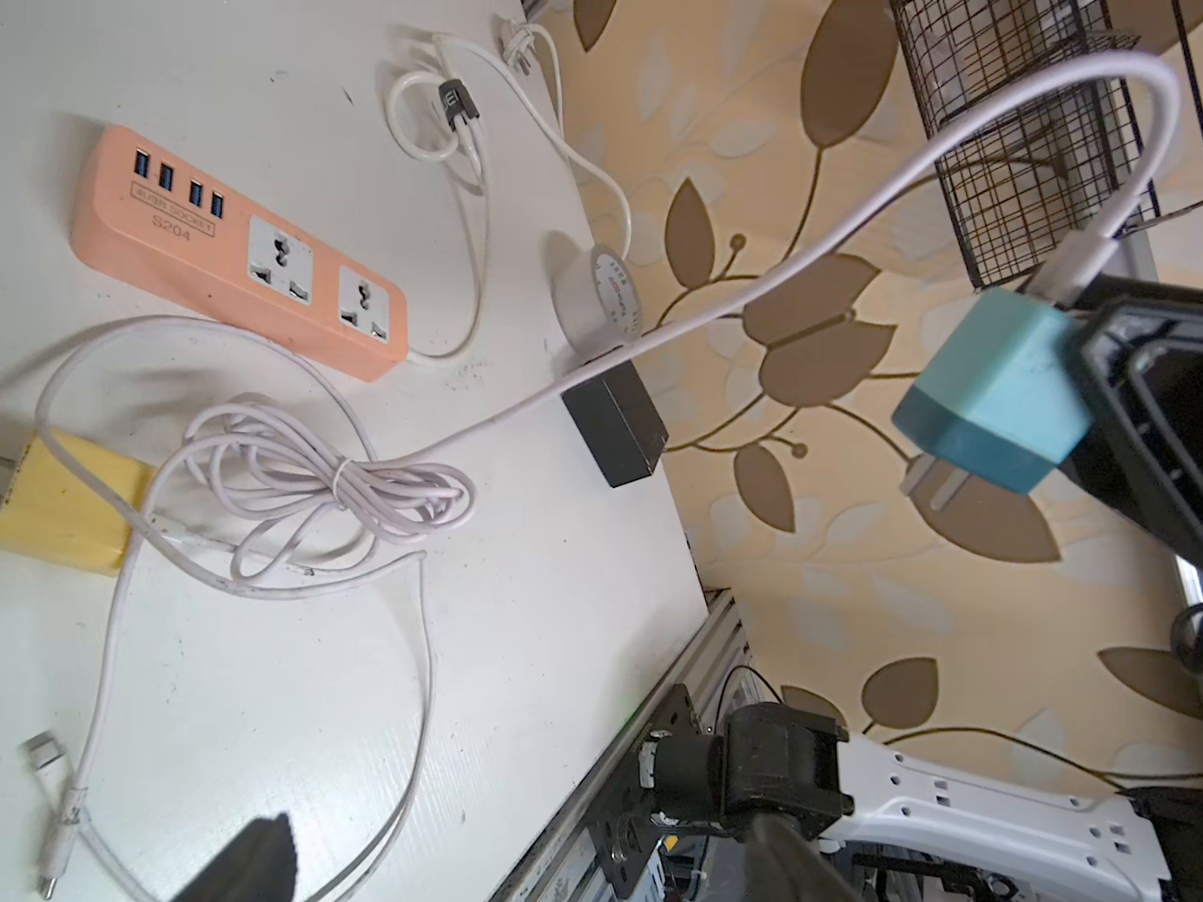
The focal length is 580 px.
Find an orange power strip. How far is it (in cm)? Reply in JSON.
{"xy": [165, 229], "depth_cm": 25.0}
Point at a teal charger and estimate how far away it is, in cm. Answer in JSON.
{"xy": [993, 410], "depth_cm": 17.5}
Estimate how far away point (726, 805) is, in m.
0.42
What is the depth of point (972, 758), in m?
0.64
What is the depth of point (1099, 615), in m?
0.55
